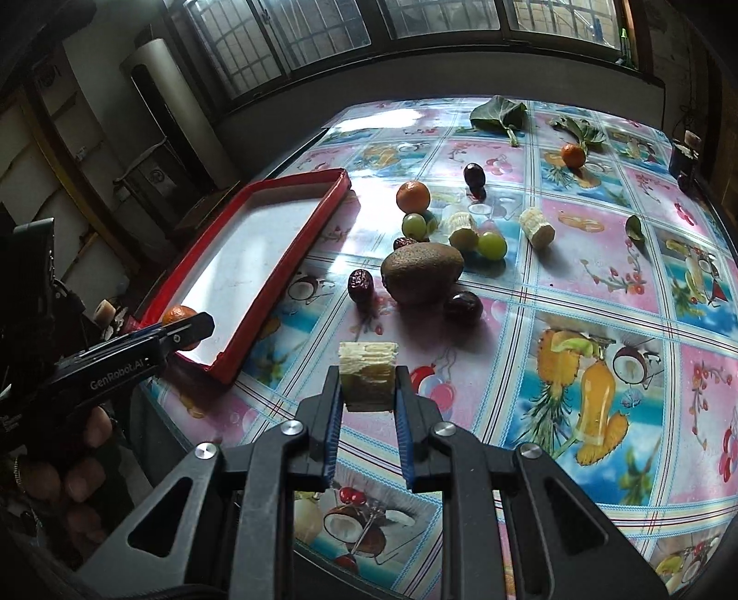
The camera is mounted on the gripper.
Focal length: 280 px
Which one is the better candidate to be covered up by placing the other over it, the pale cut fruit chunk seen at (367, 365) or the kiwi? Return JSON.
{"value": "the pale cut fruit chunk"}
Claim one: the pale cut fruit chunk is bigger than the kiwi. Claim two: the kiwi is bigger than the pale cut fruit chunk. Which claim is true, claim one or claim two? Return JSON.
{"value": "claim two"}
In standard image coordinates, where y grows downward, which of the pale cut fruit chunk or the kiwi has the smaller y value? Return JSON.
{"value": "the kiwi"}
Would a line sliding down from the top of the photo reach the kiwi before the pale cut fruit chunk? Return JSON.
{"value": "yes"}
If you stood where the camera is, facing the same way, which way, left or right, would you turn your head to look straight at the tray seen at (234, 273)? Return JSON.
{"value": "left"}
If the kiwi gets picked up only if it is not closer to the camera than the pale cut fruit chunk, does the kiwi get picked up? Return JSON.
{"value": "yes"}
